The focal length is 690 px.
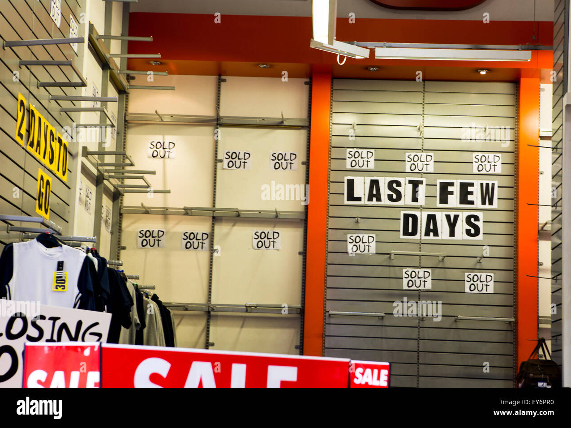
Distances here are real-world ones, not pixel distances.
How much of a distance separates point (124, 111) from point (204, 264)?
220 cm

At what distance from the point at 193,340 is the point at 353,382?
7.31 meters

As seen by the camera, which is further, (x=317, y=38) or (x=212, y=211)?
(x=212, y=211)

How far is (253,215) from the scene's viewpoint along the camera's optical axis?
8.63m

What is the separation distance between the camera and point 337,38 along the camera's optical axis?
855 cm

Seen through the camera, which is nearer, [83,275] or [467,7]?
[83,275]

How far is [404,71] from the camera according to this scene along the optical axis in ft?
28.4

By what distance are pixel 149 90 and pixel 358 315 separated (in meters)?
3.91

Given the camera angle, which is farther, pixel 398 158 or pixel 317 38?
pixel 398 158

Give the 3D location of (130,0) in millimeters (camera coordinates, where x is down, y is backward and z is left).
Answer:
(-1759, -5726, 1277)

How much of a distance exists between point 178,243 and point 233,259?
718mm

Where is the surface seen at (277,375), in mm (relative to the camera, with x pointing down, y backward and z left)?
(310, -1332, 15)

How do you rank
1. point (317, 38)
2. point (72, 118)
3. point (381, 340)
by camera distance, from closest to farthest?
point (317, 38), point (72, 118), point (381, 340)

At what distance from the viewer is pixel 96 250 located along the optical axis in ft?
16.5

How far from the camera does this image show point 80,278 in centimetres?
459

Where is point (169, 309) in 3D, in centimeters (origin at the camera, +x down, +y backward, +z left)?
(115, -839, 140)

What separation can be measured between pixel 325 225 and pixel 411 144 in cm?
150

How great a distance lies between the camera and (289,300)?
28.0 ft

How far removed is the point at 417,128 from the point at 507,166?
3.93 ft

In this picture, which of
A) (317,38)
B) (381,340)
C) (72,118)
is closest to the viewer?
(317,38)

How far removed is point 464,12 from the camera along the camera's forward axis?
8.88 m

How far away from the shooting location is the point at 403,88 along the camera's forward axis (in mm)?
8883

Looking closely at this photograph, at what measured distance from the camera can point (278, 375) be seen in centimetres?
133
